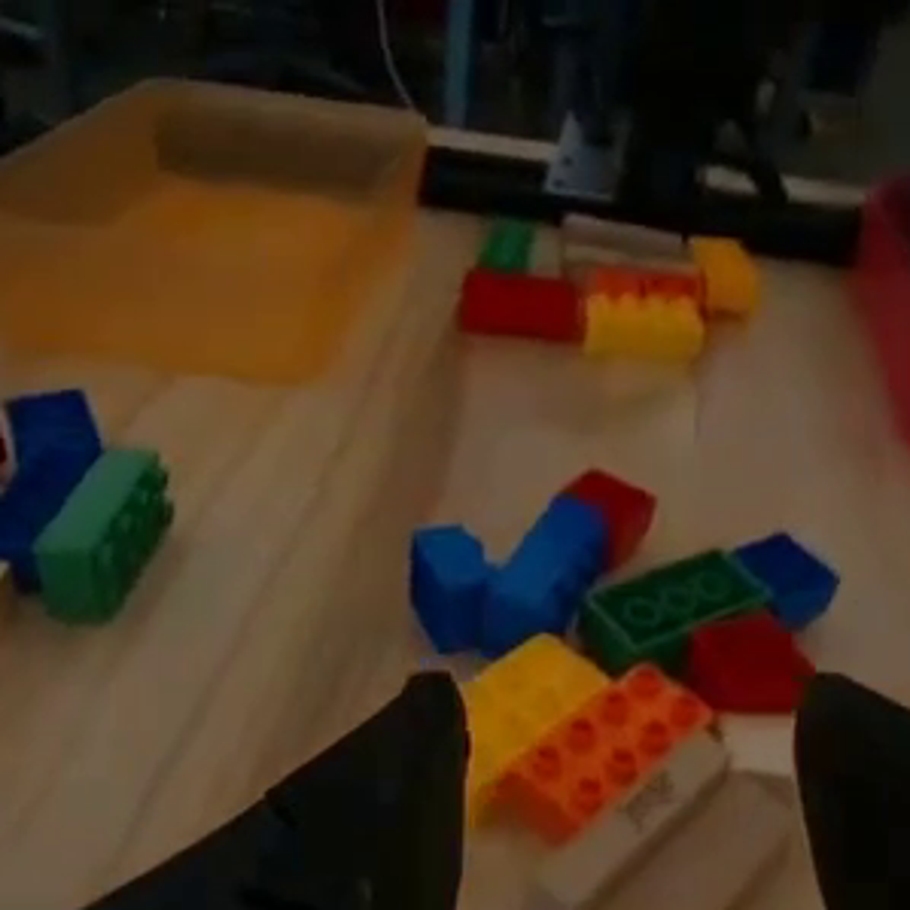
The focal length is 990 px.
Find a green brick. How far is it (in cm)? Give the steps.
Location: (98, 543)
Endpoints: (52, 613), (156, 456)
Apparent span = √((156 - 52)² + (613 - 456)²) = 188 px
Real span ≈ 6.9 cm
Distance from the camera = focal length × real span / apparent span = 990 × 6.9 / 188 = 36.3 cm
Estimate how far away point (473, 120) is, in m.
2.99
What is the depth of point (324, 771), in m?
0.08
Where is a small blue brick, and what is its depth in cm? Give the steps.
Location: (801, 582)
Endpoints: (753, 542), (824, 613)
Apparent span = √((824 - 753)² + (613 - 542)²) = 100 px
Real span ≈ 3.8 cm
Distance from the camera = focal length × real span / apparent span = 990 × 3.8 / 100 = 37.6 cm
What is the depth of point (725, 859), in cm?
28.6
